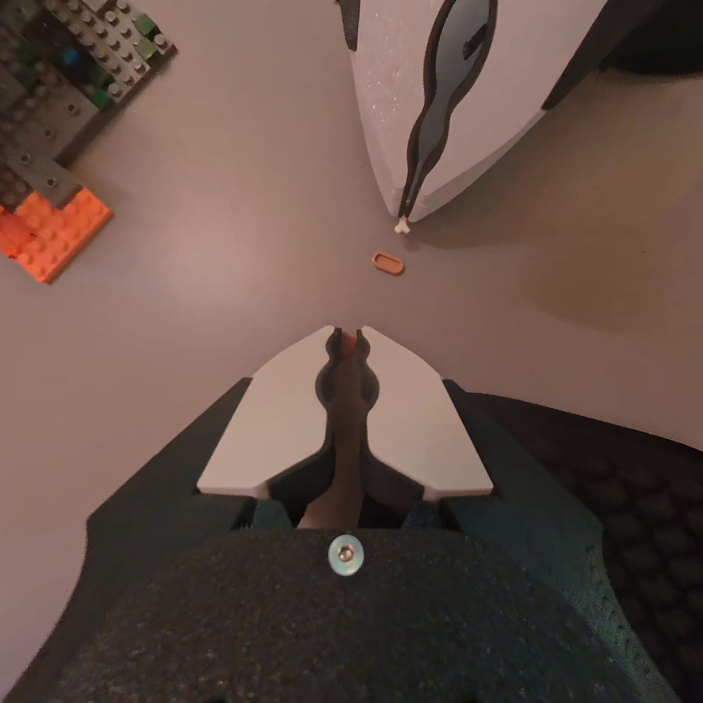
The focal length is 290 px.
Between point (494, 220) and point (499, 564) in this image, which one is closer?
point (499, 564)

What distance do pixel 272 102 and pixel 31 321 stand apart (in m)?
0.161

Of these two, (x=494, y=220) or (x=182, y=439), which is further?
(x=494, y=220)

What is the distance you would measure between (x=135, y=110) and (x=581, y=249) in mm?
232

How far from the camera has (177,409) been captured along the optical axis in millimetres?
146

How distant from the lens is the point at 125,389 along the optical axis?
0.146 metres

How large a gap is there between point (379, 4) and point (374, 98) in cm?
2.0

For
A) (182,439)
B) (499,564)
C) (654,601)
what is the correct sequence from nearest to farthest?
(499,564) < (182,439) < (654,601)

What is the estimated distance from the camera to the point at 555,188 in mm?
147

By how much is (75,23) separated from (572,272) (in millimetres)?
269

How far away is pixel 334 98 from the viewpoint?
147mm

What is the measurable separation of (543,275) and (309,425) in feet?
0.459

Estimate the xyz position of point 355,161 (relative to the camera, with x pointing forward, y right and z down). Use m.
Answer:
(0.147, 0.002, -0.095)

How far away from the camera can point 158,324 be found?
0.479 ft

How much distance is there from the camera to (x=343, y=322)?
14.7 cm

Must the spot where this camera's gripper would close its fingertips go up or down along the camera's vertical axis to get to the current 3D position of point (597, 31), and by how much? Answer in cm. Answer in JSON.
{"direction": "up", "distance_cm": 7.0}

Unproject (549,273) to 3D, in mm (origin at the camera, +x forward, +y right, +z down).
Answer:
(147, 99, -39)

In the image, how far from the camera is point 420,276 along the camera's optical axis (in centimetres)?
14.7

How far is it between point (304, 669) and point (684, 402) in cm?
20.4

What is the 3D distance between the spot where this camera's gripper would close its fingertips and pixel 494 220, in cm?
9.2

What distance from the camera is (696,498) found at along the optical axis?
0.416 ft

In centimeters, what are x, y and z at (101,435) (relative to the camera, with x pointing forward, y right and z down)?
(14.6, -12.3, 4.2)

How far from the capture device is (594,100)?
0.147 meters

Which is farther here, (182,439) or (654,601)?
(654,601)

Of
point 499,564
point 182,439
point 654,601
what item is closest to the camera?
point 499,564

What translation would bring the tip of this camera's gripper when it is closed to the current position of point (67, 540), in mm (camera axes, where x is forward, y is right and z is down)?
(2, -139, 103)

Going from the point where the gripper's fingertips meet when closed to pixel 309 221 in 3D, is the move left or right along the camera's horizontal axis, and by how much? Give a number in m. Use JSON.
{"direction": "left", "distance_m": 0.020}
